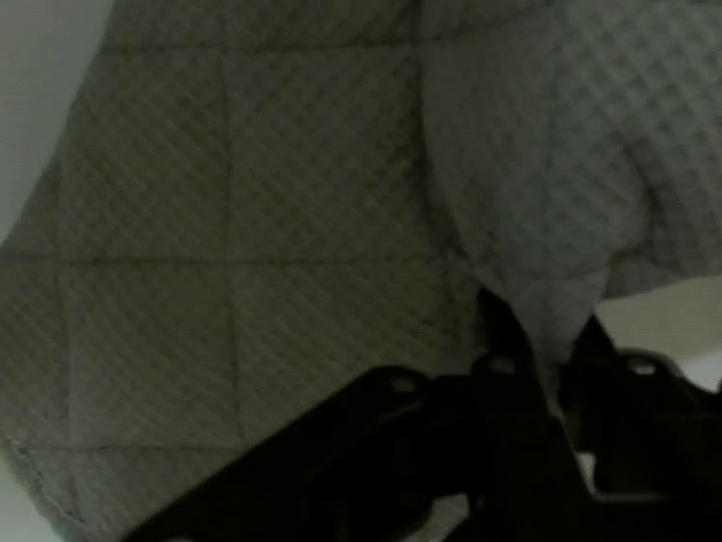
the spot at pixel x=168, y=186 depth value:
18.0 cm
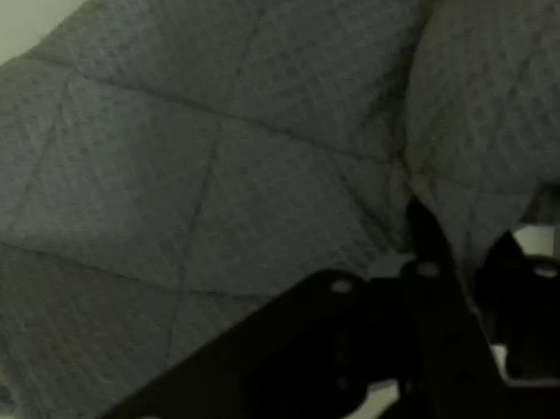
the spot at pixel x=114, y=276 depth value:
17.8 cm
